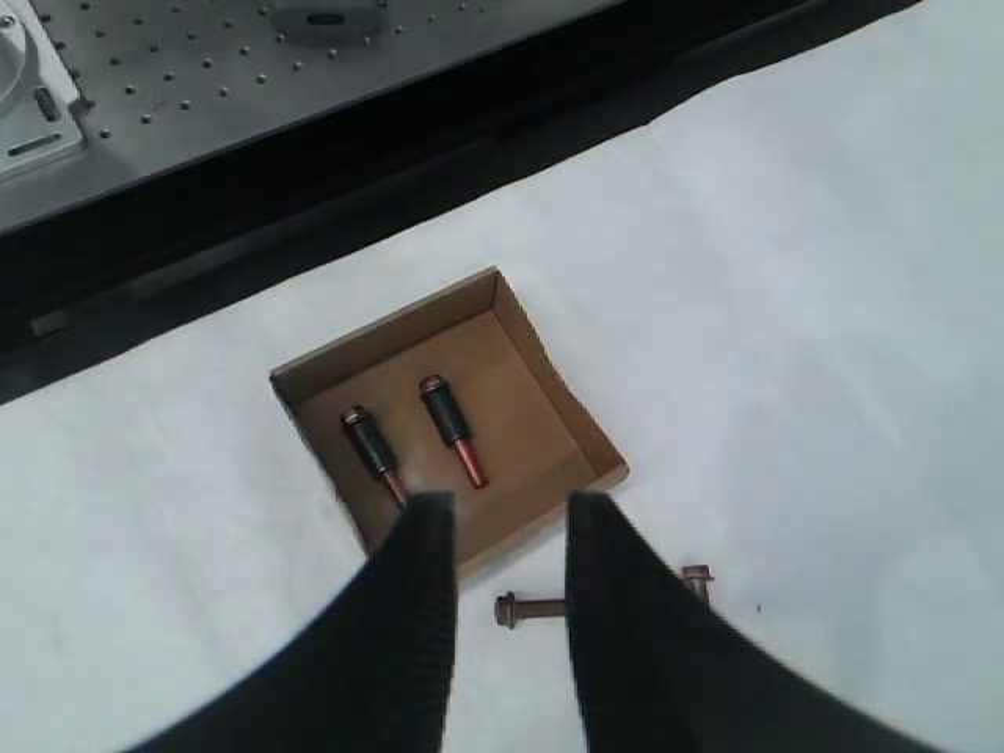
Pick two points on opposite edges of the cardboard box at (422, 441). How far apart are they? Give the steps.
Actual size ≈ 14.5 cm
Opposite edges: (335, 491), (553, 368)
Size in the image = √((553 - 335)² + (491 - 368)²) = 250 px
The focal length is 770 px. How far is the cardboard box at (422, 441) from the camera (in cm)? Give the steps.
Depth = focal length × actual size / size in the image = 770 × 14.5 / 250 = 44.7 cm
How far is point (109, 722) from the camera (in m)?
0.39
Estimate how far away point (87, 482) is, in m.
0.43
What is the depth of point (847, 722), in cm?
6.2
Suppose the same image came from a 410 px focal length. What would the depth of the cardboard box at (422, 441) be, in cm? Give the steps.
Depth = focal length × actual size / size in the image = 410 × 14.5 / 250 = 23.8 cm
